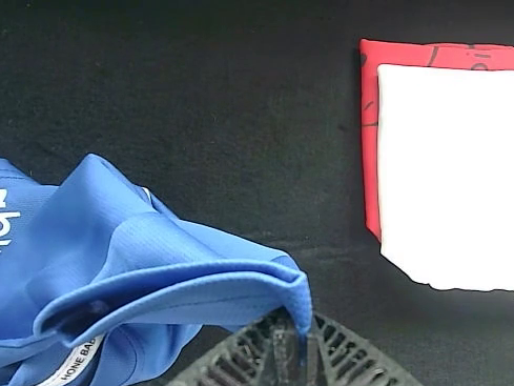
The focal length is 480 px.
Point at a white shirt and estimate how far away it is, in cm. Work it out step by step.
Location: (504, 179)
Endpoints: (497, 289), (507, 46)
Span in pixels = sqrt((507 - 497)**2 + (289 - 46)**2) = 243 px
True span ~ 16.5 cm
Depth = focal length * true span / span in pixels = 480 * 16.5 / 243 = 32.6 cm
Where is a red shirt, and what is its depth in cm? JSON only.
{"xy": [371, 117], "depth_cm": 31.4}
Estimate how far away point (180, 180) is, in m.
0.308
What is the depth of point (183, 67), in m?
0.313
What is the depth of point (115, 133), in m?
0.304
